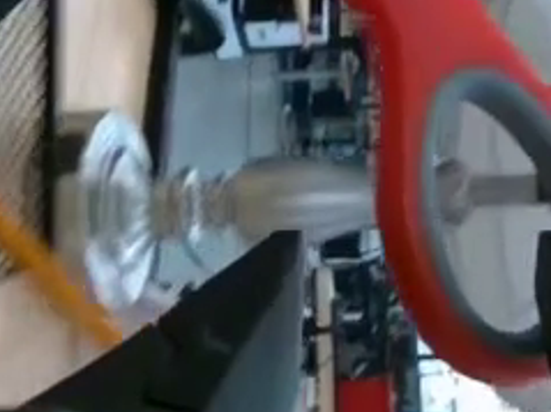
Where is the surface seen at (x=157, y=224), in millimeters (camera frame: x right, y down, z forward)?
(-69, 10, 461)

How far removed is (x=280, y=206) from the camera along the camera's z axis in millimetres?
439

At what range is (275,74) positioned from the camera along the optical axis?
4787mm

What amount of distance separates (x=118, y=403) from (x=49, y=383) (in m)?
0.42

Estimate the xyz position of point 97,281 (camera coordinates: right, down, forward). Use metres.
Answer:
(-0.099, 0.042, 0.440)

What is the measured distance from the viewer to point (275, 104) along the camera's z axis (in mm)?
4736

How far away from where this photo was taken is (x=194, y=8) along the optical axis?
0.68m

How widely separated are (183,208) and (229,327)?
1.257 ft

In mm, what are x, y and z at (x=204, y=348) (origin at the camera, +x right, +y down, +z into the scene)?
(-6, 13, 72)

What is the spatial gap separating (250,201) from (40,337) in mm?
141

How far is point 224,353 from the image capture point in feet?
0.23

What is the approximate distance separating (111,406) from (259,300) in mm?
23

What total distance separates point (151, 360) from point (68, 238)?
1.192 ft

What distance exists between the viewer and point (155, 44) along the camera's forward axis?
0.65 meters

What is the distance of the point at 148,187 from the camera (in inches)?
18.28

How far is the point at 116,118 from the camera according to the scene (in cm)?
46.4

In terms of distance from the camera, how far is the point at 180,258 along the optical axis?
54.9 centimetres
